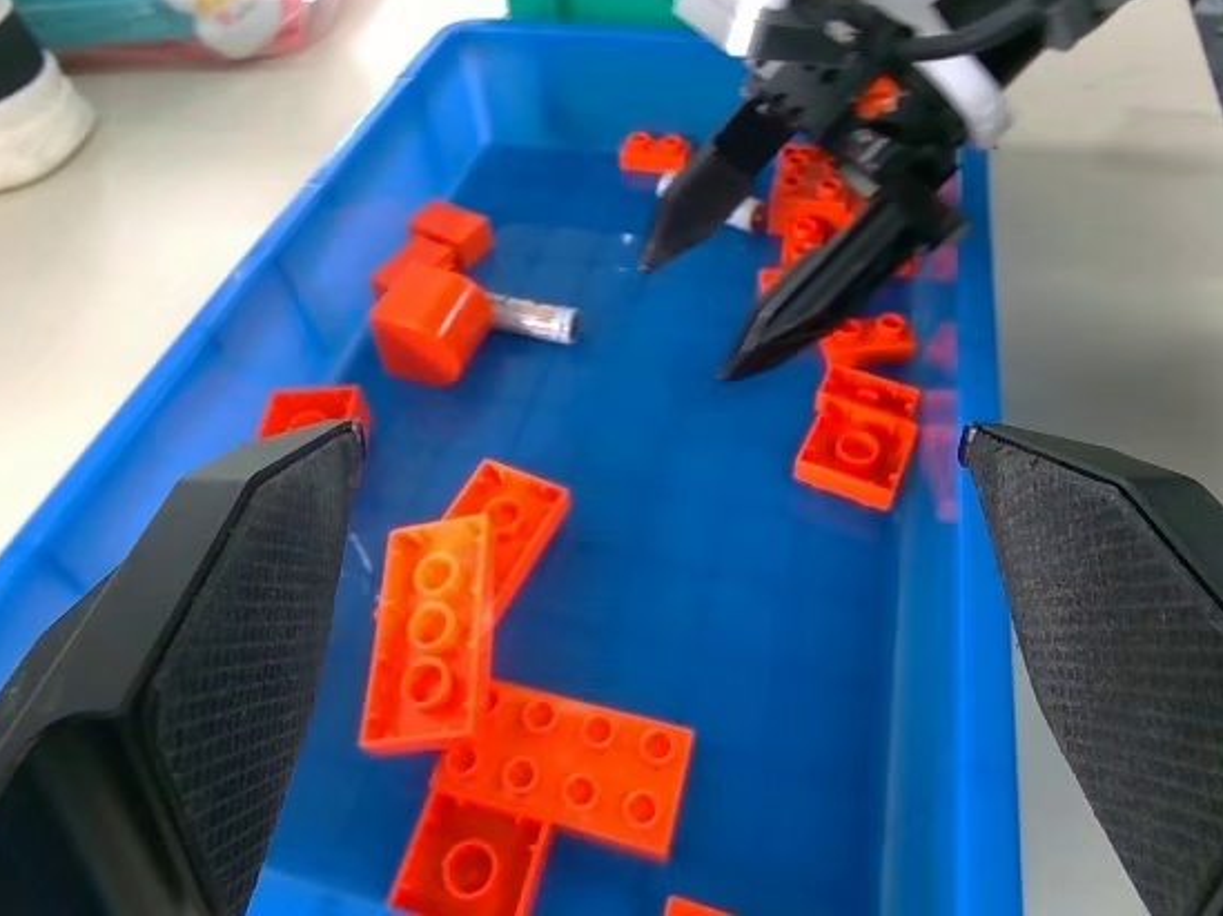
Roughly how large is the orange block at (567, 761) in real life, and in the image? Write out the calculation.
Actual span ≈ 5.0 cm
Edge pixels: (476, 734), (681, 796)
Apparent span = √((681 - 476)² + (796 - 734)²) = 214 px
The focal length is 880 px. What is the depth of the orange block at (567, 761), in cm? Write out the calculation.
Depth = focal length × actual span / apparent span = 880 × 5.0 / 214 = 20.6 cm
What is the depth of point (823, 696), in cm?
21.8
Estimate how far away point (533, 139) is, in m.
0.40
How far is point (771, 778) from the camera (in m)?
0.20
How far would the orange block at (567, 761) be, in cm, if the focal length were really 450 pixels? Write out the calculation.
Depth = focal length × actual span / apparent span = 450 × 5.0 / 214 = 10.5 cm
